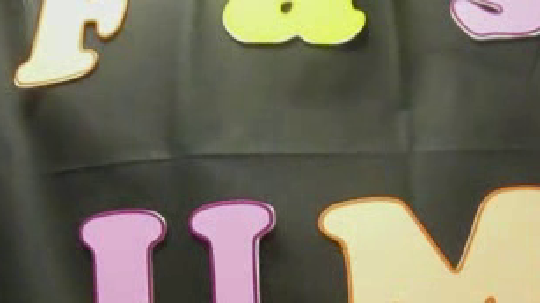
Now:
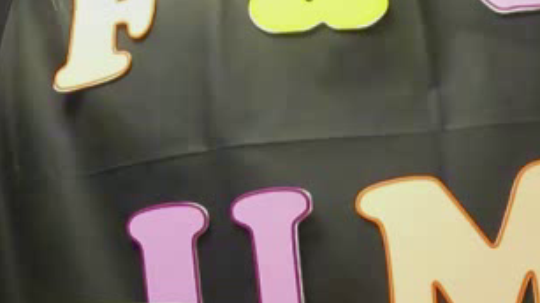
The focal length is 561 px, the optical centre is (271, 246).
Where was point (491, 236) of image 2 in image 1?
[453, 261]
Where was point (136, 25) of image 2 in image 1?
[105, 24]
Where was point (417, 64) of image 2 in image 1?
[389, 84]
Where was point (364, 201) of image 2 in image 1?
[328, 219]
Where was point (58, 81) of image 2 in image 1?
[20, 76]
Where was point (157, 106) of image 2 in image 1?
[120, 109]
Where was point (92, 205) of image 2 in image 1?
[44, 207]
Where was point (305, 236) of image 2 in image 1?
[265, 252]
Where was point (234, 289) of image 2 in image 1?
[189, 302]
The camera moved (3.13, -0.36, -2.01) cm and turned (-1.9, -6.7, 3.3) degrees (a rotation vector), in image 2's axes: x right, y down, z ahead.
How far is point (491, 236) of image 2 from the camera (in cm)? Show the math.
Match in image 1: (453, 261)
Lens distortion: too large to triangulate
Depth ≈ 69.4 cm
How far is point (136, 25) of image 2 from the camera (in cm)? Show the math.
Match in image 1: (105, 24)
Lens distortion: too large to triangulate
Depth ≈ 90.6 cm
